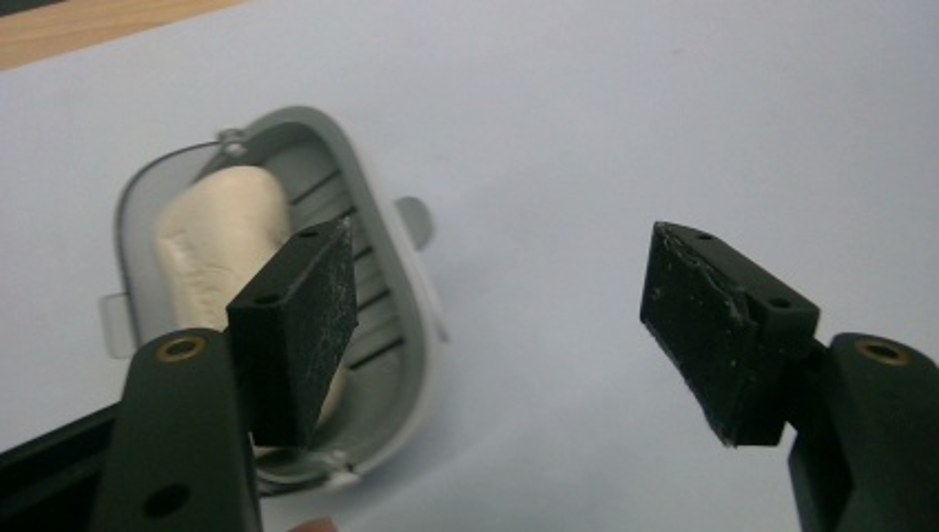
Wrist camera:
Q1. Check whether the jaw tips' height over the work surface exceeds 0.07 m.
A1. yes

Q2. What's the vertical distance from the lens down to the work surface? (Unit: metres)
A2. 0.193 m

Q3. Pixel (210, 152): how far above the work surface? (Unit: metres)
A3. 0.039 m

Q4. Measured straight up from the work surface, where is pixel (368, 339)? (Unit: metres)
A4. 0.033 m

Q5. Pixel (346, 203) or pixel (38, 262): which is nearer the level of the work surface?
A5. pixel (38, 262)

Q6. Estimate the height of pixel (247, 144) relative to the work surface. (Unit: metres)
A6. 0.040 m

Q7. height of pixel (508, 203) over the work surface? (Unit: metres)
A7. 0.000 m

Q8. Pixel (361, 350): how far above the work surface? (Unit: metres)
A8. 0.032 m

